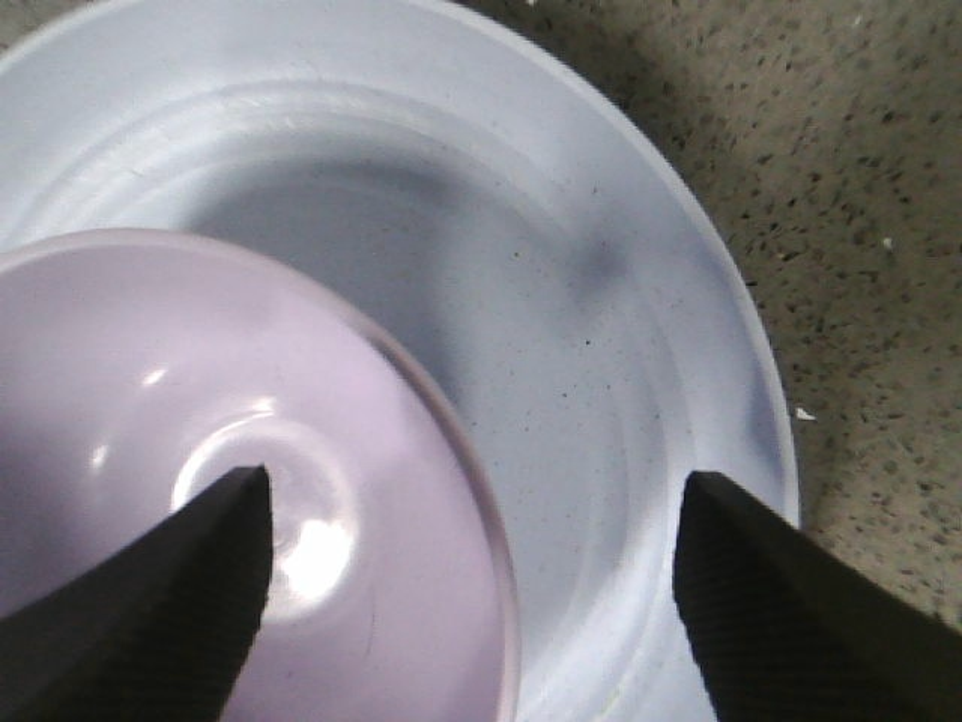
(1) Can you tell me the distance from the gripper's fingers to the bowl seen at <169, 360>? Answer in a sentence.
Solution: Measured at the fingertips, my distance to the bowl seen at <169, 360> is 90 mm.
